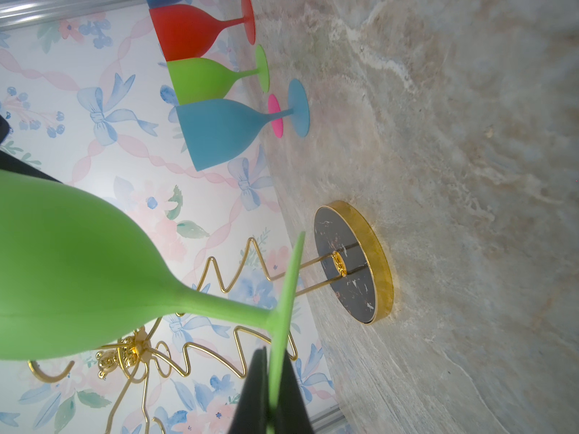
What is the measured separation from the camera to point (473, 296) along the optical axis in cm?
18.1

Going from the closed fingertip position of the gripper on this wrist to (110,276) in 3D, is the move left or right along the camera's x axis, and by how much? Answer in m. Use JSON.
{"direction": "left", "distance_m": 0.063}

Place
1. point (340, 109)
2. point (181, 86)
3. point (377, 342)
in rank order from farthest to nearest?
point (181, 86) → point (377, 342) → point (340, 109)

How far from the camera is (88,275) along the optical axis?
0.285ft

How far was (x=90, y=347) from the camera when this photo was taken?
96 millimetres

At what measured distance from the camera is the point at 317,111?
1.035 feet

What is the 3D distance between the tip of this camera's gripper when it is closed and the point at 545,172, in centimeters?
15.0

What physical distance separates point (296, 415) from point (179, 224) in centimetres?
66.0

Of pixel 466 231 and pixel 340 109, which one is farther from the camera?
pixel 340 109

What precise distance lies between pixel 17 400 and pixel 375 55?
1002 mm

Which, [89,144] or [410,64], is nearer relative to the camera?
[410,64]

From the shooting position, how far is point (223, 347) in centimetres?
67.0

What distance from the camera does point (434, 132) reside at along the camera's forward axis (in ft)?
0.566

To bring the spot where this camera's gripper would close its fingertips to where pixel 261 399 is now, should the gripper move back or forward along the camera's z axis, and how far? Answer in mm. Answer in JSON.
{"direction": "back", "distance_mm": 26}

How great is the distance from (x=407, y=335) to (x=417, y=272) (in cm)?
8.7

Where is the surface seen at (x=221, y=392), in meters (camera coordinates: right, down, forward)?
(-0.197, 0.469, 0.668)

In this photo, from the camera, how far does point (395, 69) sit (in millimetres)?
186

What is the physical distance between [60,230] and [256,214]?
0.606m

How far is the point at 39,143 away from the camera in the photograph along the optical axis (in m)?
0.563

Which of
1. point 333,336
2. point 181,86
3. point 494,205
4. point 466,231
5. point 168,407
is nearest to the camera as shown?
point 494,205

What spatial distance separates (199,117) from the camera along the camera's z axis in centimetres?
29.3

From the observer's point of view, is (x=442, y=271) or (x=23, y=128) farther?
(x=23, y=128)

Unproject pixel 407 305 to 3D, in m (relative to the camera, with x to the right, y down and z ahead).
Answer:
(0.118, 0.085, 0.257)

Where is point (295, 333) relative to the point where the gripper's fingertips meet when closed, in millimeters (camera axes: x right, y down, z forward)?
(23, 270, 622)

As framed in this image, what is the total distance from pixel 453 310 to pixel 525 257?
0.076 m

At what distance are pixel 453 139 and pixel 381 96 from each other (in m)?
0.070

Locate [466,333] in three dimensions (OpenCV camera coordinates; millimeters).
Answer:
(134, 84, 196)
